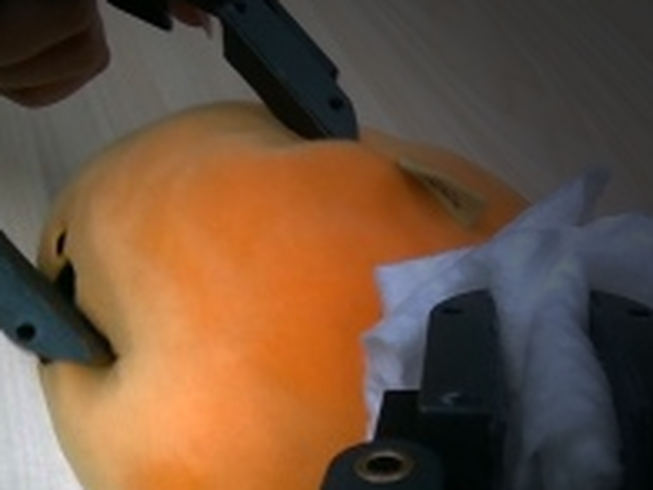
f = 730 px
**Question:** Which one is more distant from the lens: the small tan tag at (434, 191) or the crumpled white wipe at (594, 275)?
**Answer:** the small tan tag

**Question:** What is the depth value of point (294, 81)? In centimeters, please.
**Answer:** 15.6 cm

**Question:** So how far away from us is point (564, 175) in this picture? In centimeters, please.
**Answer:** 27.9 cm

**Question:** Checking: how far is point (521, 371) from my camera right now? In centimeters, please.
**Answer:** 8.7 cm

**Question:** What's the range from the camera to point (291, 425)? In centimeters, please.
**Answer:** 11.5 cm

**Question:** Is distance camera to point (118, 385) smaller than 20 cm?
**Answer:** yes

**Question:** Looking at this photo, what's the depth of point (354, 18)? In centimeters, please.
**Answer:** 35.7 cm

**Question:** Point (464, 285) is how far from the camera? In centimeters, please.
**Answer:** 10.5 cm

